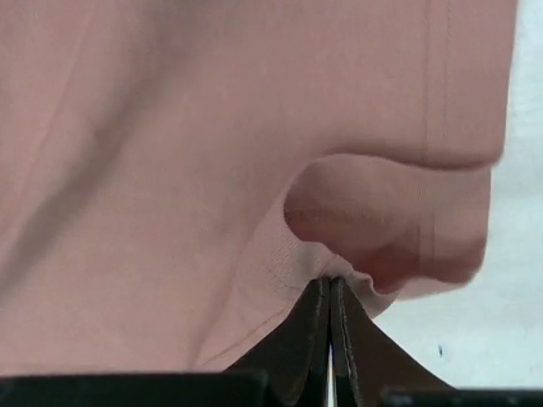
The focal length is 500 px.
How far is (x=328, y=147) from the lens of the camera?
0.17 meters

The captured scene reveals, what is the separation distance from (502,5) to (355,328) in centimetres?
10.7

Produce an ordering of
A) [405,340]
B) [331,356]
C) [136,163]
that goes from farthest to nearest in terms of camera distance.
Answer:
[405,340]
[136,163]
[331,356]

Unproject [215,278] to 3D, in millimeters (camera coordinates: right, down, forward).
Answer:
(-21, 29, 197)

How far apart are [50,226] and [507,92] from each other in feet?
0.54

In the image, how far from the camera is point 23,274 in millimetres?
202

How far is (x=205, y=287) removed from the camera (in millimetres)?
199

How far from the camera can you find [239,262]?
7.54 inches

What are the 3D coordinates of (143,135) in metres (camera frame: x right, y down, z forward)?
(-0.041, -0.022, 0.173)

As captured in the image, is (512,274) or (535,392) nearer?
(535,392)

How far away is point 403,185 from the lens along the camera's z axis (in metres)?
0.17

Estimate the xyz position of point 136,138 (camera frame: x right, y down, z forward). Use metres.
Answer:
(-0.044, -0.021, 0.174)

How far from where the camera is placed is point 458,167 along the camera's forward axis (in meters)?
0.17

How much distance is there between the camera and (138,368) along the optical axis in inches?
8.76

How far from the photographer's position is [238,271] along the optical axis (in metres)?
0.19

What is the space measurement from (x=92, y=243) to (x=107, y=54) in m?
0.07

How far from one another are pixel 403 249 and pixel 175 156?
0.09m

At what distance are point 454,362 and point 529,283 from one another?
4.9 centimetres

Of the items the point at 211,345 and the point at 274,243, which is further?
the point at 211,345

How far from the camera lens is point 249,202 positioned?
0.18 metres

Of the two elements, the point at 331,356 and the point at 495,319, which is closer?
the point at 331,356

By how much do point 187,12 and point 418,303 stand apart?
5.23 inches

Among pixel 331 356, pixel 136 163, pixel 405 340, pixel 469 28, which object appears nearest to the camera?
pixel 331 356
